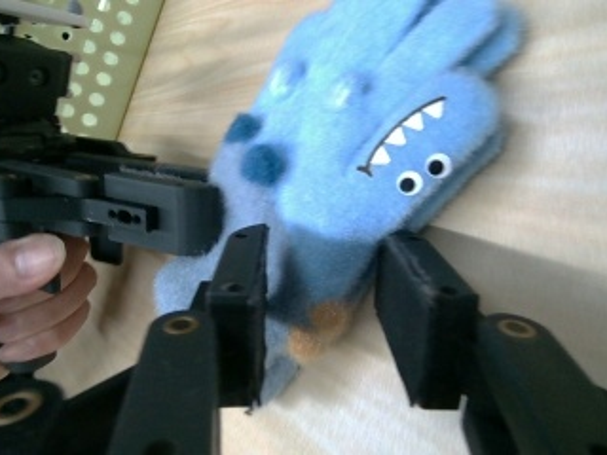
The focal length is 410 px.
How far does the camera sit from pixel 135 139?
0.272m

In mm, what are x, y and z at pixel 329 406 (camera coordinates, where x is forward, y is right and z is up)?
(117, 7, -51)

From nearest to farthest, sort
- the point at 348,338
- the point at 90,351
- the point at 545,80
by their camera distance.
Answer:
the point at 545,80 → the point at 348,338 → the point at 90,351

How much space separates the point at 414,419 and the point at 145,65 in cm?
29.0

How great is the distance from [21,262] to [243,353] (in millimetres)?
114

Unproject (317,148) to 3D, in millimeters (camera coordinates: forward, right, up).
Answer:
(118, 4, 22)

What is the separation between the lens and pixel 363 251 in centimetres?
9.3

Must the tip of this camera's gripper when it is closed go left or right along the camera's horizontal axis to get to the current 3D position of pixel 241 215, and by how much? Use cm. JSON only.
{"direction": "left", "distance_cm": 2.3}

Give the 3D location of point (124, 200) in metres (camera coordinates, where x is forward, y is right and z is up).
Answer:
(0.135, -0.060, 0.009)

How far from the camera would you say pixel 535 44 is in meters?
0.100

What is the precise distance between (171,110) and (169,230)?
135mm

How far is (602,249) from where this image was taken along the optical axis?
8.2 centimetres

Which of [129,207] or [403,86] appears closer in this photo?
[403,86]

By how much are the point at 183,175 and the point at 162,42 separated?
0.559 feet

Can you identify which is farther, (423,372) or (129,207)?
(129,207)

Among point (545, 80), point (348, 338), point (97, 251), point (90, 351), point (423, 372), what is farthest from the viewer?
point (90, 351)

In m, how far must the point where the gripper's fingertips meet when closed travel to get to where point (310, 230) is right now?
0.006

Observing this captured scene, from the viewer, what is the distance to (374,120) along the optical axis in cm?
11.1

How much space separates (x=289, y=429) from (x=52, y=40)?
0.267m

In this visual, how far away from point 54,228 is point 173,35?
0.180 meters

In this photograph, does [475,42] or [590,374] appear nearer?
[590,374]

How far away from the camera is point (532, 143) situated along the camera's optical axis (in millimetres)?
96

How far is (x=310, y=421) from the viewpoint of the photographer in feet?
0.395

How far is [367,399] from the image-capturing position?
0.109 meters

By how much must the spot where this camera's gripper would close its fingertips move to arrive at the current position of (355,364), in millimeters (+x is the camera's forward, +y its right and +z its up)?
(2, 11, -31)

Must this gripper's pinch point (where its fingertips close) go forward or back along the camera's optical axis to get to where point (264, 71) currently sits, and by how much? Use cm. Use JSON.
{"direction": "forward", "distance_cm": 6.8}

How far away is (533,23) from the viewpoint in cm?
10.2
